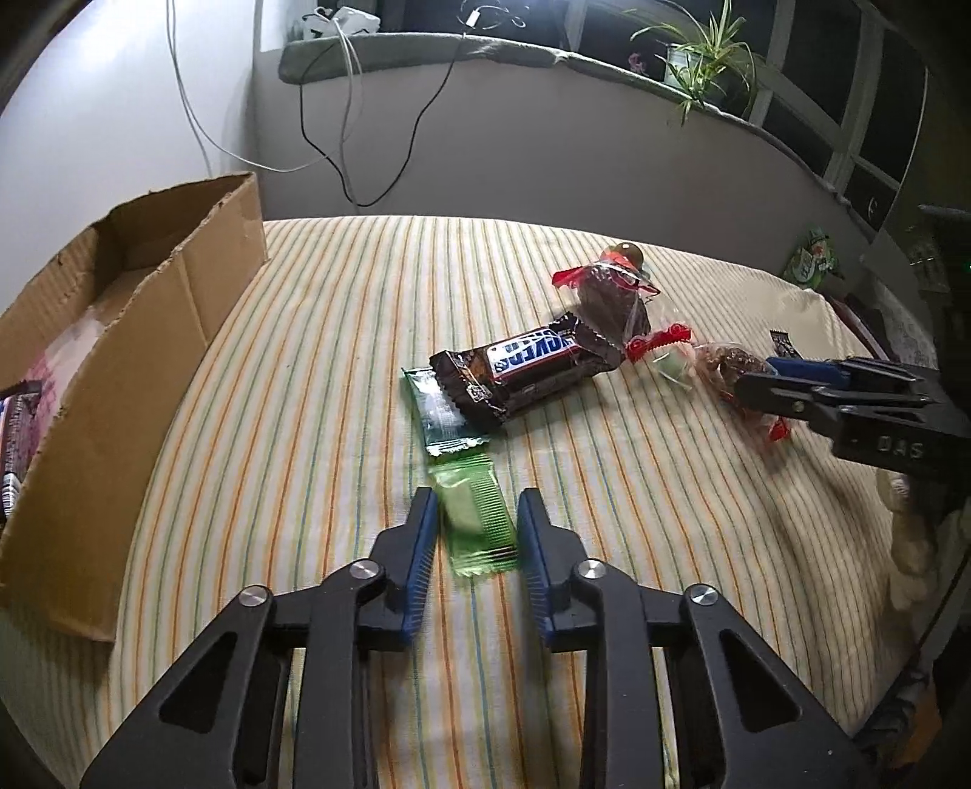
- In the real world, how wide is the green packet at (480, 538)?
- about 20 millimetres
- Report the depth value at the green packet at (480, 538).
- about 115 millimetres
